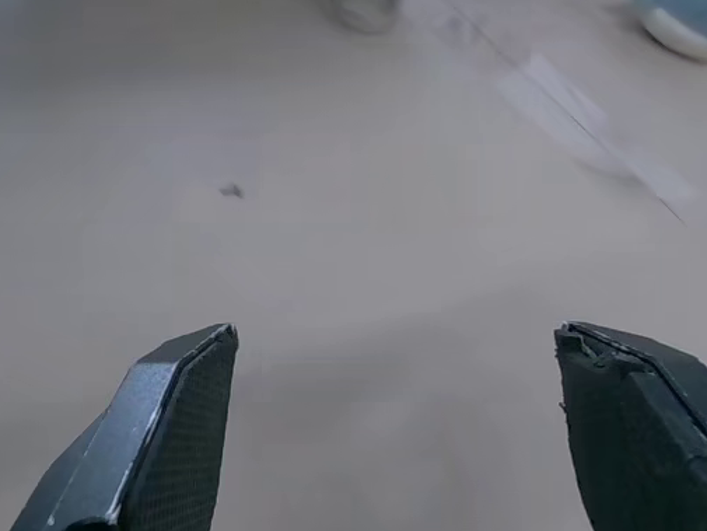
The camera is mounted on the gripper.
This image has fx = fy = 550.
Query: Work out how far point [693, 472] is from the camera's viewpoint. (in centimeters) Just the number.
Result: 6.1
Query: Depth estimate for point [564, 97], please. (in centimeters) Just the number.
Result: 35.7
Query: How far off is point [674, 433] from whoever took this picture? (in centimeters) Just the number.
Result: 6.4
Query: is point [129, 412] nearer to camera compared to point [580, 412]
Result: yes
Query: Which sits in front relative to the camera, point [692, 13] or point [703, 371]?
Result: point [703, 371]
